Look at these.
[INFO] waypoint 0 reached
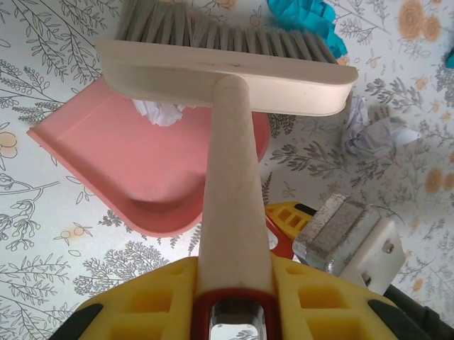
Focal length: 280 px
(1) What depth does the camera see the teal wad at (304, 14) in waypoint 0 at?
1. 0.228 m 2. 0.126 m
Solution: 1
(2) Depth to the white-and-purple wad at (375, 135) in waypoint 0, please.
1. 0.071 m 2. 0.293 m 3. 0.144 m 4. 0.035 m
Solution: 2
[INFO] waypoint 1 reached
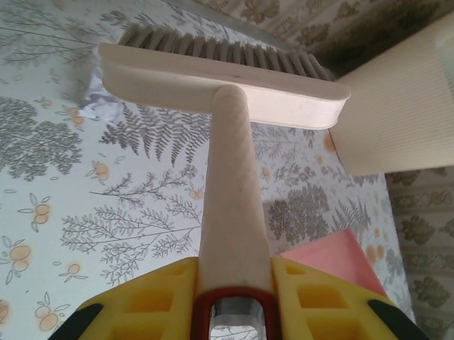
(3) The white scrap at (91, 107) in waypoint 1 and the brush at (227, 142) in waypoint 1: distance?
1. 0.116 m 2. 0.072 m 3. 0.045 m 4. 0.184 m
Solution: 4
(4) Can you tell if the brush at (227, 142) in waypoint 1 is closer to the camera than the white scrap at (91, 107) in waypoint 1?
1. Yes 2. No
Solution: 1
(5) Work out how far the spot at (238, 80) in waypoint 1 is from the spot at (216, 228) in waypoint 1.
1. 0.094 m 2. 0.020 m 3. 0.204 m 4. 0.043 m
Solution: 1
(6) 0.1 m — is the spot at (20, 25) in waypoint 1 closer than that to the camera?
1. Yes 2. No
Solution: 2
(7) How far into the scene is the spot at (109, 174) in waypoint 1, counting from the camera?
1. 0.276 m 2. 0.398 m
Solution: 1
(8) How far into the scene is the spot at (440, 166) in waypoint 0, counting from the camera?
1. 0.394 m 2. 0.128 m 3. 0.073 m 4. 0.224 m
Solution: 1
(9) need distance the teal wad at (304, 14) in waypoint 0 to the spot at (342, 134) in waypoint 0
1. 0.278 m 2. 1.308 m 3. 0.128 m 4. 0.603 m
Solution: 3
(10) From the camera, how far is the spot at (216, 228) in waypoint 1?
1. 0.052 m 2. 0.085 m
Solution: 2
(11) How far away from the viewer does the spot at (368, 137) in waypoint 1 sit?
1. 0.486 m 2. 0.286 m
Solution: 1
